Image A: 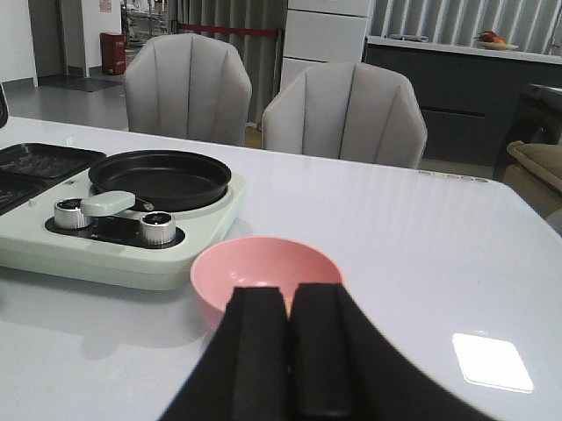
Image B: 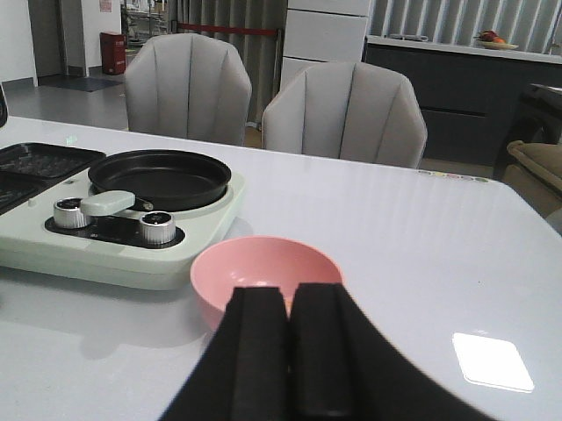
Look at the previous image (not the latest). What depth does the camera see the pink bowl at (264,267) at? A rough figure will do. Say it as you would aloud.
seventeen inches
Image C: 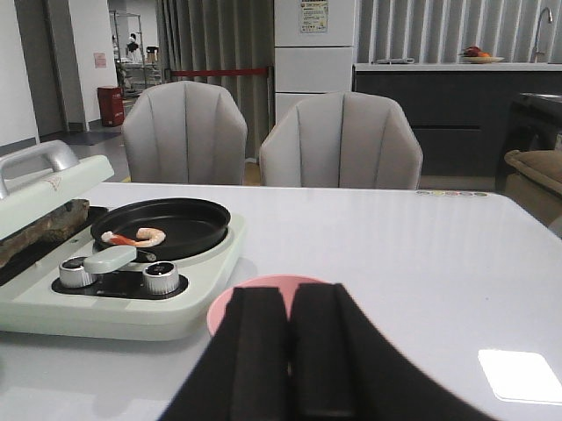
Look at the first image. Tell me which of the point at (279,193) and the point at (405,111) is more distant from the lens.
the point at (405,111)
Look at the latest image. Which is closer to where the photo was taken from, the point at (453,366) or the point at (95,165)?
the point at (453,366)
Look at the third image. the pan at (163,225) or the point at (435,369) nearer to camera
the point at (435,369)
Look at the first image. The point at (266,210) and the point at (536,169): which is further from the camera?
the point at (536,169)
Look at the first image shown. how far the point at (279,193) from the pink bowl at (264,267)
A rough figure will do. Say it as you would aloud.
eleven inches
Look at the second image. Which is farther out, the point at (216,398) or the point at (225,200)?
the point at (225,200)
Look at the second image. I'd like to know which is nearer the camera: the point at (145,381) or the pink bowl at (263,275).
the point at (145,381)
